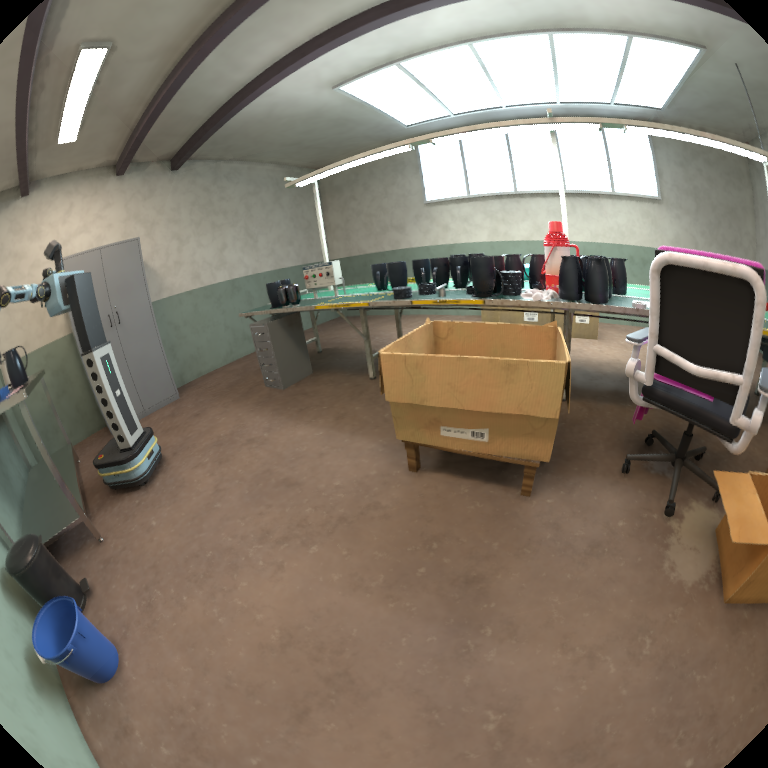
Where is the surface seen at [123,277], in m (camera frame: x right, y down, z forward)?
(-2.543, -1.040, 2.135)

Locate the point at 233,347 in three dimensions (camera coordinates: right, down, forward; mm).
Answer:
(-2073, -503, 3896)

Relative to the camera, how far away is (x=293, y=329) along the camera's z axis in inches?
106.04

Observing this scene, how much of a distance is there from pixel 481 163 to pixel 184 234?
13.241ft

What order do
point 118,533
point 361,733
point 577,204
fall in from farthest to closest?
point 577,204
point 118,533
point 361,733

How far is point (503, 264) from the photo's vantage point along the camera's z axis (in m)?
1.61

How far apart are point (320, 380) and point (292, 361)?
0.31 m

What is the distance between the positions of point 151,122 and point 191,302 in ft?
7.38

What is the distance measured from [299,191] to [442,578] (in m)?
5.53

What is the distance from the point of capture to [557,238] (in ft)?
4.44

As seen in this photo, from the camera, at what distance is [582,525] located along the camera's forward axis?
95.2 centimetres

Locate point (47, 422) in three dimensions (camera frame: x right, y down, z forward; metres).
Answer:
(-3.451, 0.395, 1.788)

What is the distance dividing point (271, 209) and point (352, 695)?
5.25m

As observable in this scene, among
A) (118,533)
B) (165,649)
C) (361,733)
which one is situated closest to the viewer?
(361,733)

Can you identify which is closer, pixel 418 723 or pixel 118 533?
pixel 418 723

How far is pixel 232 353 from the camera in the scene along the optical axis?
12.773 ft

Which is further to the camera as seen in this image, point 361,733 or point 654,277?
point 654,277

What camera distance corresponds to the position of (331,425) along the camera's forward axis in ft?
6.51

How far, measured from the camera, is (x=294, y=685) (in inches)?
22.12

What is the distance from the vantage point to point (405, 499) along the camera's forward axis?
4.237ft

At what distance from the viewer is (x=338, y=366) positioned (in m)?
3.06

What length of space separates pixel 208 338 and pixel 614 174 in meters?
5.72
